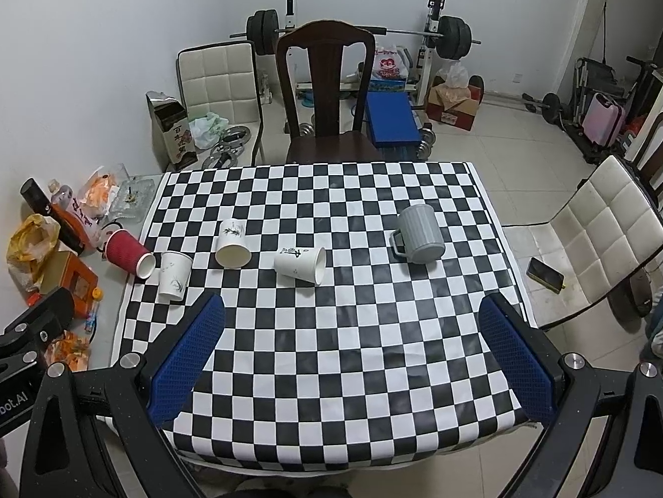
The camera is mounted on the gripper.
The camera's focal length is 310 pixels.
Question: Should the camera pan left to bring the red cup located at x=124, y=251 to the centre of the shot?
Answer: Yes.

Question: Suppose the red cup located at x=124, y=251 got nudged directly away from the white cup located at x=299, y=263. Would it move to the left or right in the image?
Answer: Left.

Question: Which side of centre would the paper cup located at x=174, y=272 appear on in a copy of this photo wrongly mirrored left-to-right twice, right or left?
Answer: Left.

Question: Suppose someone at the camera is told the grey mug located at x=415, y=240 is rightward of the paper cup located at x=174, y=272. Were they told the truth?
Answer: Yes.

